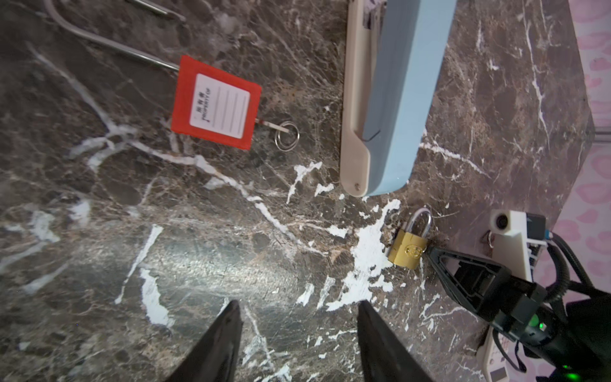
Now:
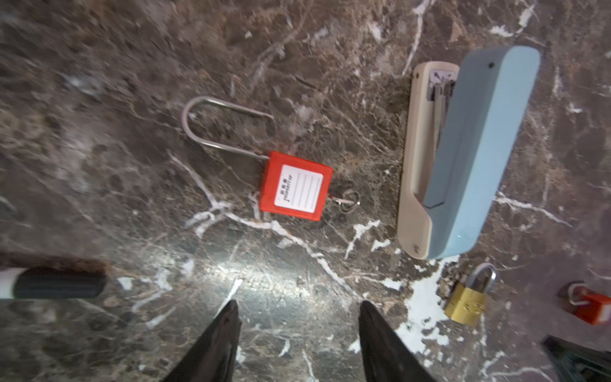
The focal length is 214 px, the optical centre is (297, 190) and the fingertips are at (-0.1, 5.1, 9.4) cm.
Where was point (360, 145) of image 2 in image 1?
[296, 73]
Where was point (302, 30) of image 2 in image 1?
out of view
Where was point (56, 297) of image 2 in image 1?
out of view
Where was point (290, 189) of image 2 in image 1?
[209, 107]
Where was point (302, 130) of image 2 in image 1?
[225, 44]
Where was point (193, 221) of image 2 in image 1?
[83, 149]
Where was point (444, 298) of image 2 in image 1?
[387, 245]
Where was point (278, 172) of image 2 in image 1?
[192, 83]
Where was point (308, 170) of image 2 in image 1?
[230, 85]
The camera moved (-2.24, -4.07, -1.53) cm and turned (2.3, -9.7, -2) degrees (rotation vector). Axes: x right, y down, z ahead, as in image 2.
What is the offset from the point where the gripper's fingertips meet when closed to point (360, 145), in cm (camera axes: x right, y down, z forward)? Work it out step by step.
Match in image 1: (296, 73)
Lens distortion: small
Corrected for the turn = (296, 73) rotated by (-2.3, 9.7, 2) degrees = (336, 83)
Parallax in y = 83 - 145 = -62 px
Pixels from centre = 83 - 190 = -107 px
Depth = (focal length * move down - pixels from centre * move ahead) / parallax = (214 * (-4.07) - (-107) * (-1.53)) / (-62) = (-870.98 - 163.71) / (-62) = -1034.69 / (-62) = 16.7 cm
Right of the camera ≈ 5.0 cm
Down from the camera ≈ -3.3 cm
Offset = (right, down, depth) - fingertips = (5.0, -3.3, 16.7) - (-0.1, 5.1, 9.4) = (5.1, -8.4, 7.3) cm
Between the fingers? no
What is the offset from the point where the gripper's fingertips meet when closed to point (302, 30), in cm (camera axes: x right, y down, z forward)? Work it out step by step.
Match in image 1: out of view, so can't triangulate
Depth ≈ 14.8 cm
Right of the camera ≈ 0.4 cm
Down from the camera ≈ -10.4 cm
Offset = (right, down, depth) - fingertips = (0.4, -10.4, 14.8) - (-0.1, 5.1, 9.4) = (0.5, -15.5, 5.4) cm
Between the fingers? no
